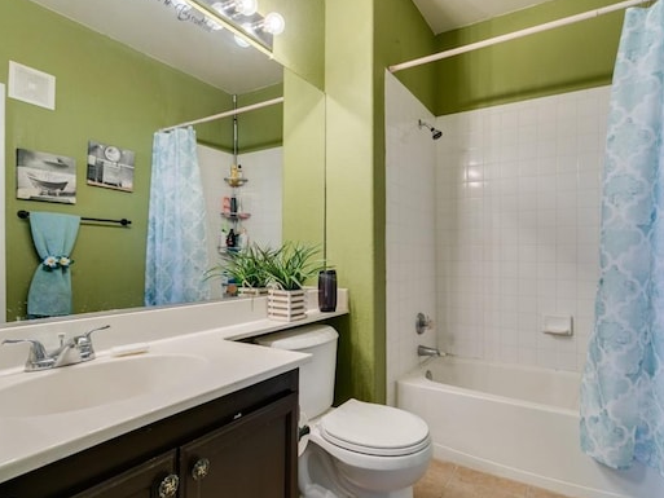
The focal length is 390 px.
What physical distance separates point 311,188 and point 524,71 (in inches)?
61.2

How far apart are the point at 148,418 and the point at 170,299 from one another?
28.4 inches

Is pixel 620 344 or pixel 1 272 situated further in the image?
pixel 620 344

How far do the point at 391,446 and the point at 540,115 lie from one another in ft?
6.75

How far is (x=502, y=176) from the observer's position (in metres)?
2.38

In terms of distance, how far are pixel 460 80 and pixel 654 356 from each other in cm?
195

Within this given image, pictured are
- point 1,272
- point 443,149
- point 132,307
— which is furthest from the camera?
point 443,149

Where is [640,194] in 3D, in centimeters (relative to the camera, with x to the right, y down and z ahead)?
(121, -21, 143)

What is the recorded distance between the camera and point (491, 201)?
2.41 metres

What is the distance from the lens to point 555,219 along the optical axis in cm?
221

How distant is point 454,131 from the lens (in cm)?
255

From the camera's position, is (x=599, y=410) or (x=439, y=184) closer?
(x=599, y=410)

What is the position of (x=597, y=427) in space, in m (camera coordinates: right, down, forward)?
(1.08, 0.73, 1.50)

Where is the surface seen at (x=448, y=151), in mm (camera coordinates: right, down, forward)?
(799, -664, 2570)

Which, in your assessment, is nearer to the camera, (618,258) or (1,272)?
(1,272)

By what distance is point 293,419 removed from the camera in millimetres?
1105

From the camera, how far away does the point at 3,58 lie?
3.48ft

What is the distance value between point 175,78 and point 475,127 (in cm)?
184

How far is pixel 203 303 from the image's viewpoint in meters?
1.50

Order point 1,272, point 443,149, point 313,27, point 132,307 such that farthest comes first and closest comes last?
1. point 443,149
2. point 313,27
3. point 132,307
4. point 1,272

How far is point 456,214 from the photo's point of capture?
2538 mm

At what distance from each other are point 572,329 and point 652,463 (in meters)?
0.82

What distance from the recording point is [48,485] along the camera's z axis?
2.13 ft
